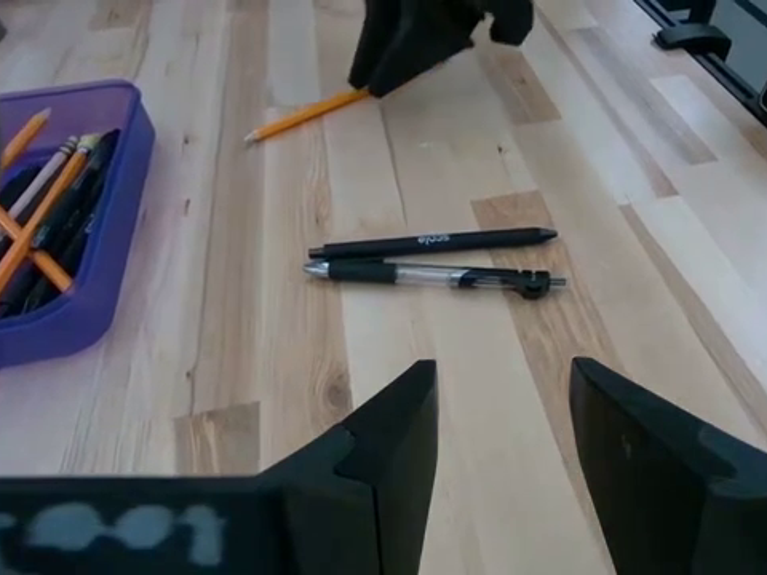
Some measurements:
which way to nudge the arm for the black pen at (524,237), left or right
Answer: right
The purple box at (63,328) within 300 millimeters of the fingers' ends? Answer yes or no.
Answer: yes
Would a 100 millimeters advance of the TCP along its approach vector fall short of the black pen at (524,237)? Answer yes or no.
Answer: yes
